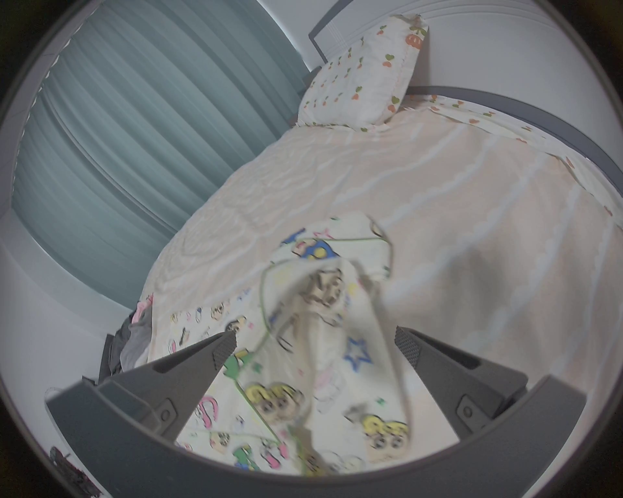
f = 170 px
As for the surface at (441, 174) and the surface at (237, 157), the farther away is the surface at (237, 157).
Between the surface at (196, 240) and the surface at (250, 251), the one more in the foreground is the surface at (250, 251).
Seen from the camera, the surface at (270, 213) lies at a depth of 0.360 m.
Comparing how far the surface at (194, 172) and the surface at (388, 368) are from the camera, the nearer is the surface at (388, 368).
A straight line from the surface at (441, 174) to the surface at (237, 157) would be 1.332 m long.
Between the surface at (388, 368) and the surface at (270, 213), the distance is 0.340 m.
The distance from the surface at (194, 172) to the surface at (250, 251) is 1.222 m.
